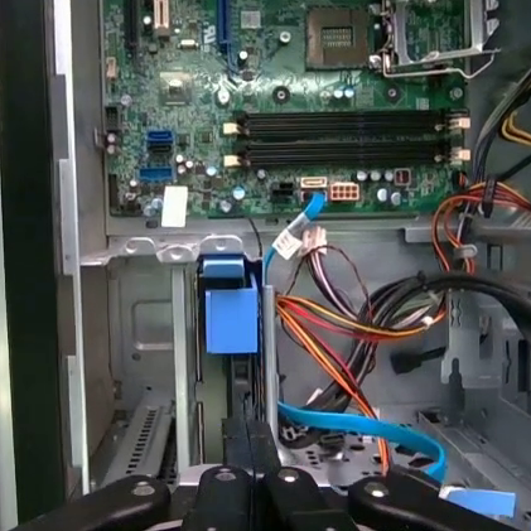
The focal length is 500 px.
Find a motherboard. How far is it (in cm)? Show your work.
Location: (262, 87)
Edge pixels: (104, 79), (464, 79)
Span in pixels = 464 - 104 = 360 px
Physical span ≈ 24.5 cm
Depth = focal length * physical span / span in pixels = 500 * 24.5 / 360 = 34.0 cm
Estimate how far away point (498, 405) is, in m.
0.307
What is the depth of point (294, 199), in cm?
34.2
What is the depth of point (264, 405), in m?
0.218
